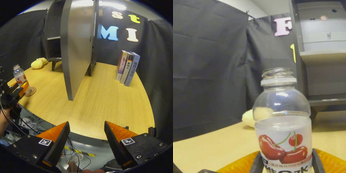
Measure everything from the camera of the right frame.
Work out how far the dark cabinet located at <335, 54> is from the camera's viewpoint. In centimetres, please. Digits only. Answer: 38.5
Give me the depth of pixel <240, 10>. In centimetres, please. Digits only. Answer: 136.0
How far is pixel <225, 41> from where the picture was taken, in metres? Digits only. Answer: 1.130
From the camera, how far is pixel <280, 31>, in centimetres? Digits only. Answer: 125.6
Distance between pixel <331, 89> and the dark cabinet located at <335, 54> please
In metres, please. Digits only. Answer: 0.310
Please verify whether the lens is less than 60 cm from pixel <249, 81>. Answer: No
